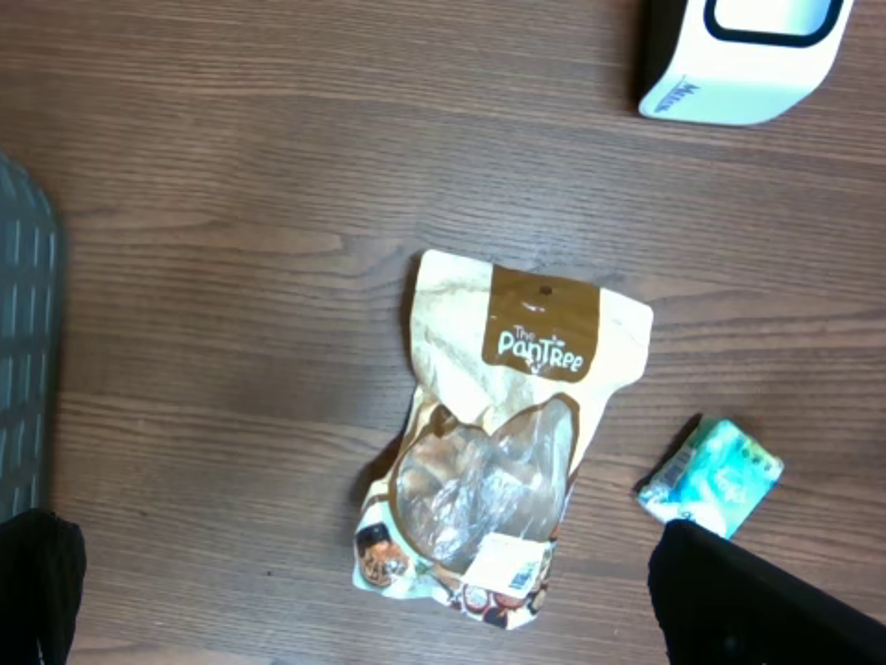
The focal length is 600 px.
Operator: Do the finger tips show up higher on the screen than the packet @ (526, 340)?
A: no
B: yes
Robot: A
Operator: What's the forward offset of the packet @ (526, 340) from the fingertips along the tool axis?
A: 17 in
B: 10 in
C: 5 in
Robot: B
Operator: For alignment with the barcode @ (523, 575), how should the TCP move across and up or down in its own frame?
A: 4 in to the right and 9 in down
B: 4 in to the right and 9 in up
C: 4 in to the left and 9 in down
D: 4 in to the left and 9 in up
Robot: A
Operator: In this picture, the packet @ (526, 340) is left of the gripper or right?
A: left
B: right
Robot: B
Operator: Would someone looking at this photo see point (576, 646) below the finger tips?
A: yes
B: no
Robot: A
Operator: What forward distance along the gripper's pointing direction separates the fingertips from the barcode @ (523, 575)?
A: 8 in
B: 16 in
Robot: A
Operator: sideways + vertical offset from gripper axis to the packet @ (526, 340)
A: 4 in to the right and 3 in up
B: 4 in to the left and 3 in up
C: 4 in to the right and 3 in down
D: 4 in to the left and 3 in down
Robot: C
